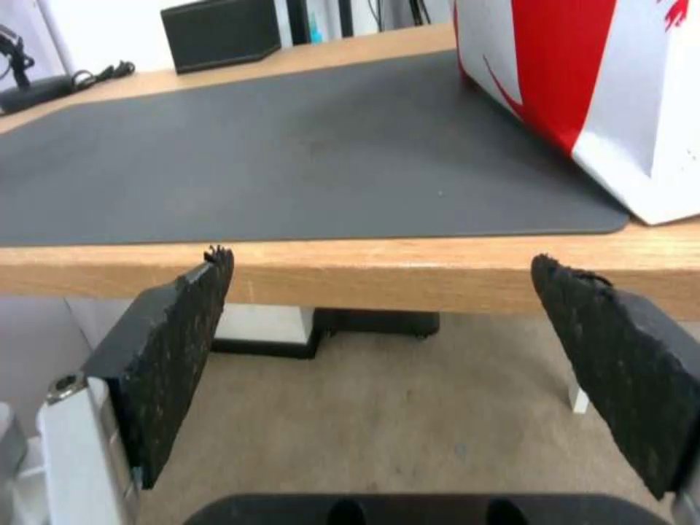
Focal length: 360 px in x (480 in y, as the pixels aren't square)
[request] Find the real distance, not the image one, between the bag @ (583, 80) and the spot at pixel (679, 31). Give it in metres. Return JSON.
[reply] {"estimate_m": 0.048}
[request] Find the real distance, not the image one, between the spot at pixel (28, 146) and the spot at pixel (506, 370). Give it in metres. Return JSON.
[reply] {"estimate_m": 1.181}
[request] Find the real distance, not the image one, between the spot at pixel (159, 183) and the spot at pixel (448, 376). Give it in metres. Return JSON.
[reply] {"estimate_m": 0.975}
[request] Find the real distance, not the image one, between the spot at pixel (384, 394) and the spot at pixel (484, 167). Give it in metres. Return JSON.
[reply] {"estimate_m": 0.925}
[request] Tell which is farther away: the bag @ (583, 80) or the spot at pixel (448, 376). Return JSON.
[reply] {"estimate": "spot at pixel (448, 376)"}
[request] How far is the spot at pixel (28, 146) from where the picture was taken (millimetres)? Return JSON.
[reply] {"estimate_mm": 519}
